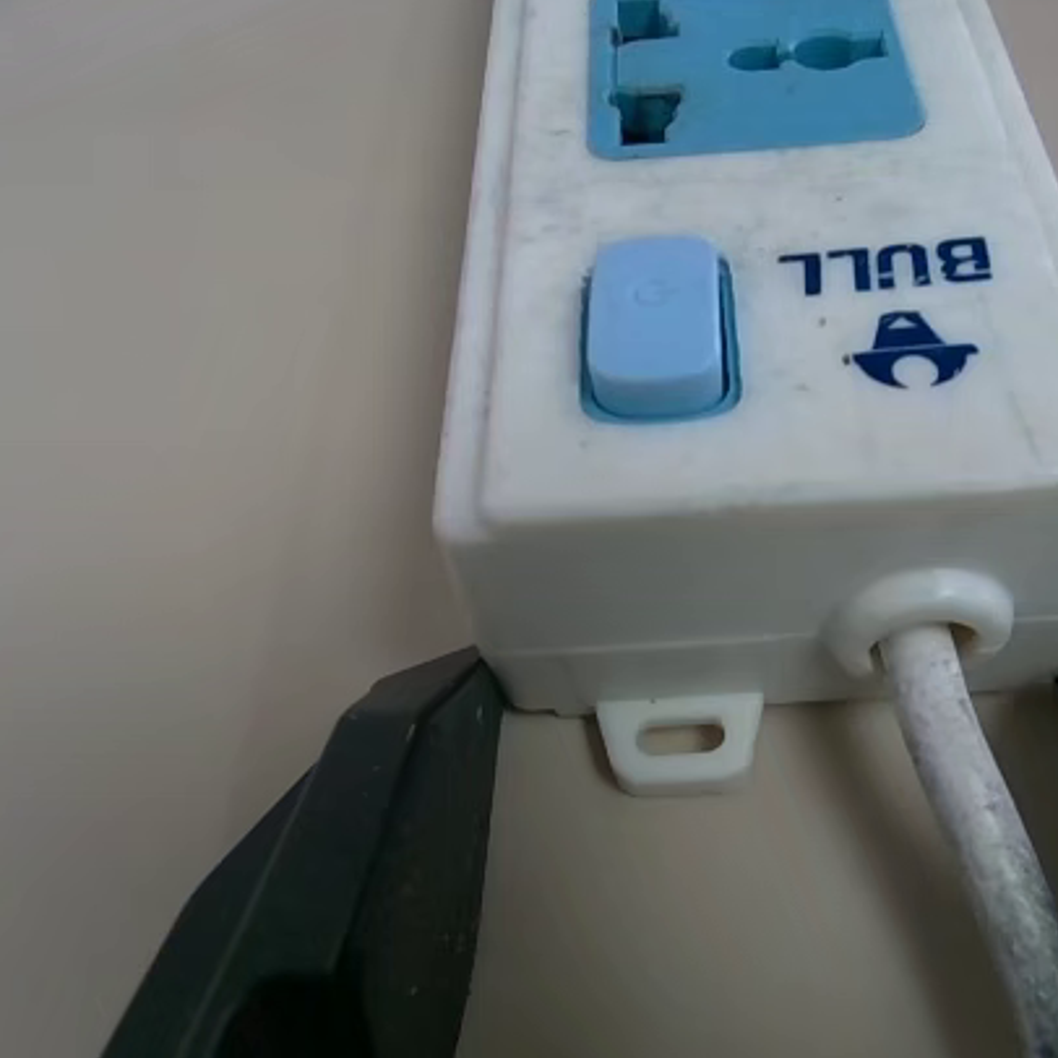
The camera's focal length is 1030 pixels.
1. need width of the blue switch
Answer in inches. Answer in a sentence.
The real width of the blue switch is roughly 0.5 in.
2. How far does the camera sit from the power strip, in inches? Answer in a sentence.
The distance from the camera to the power strip is 3.3 in.
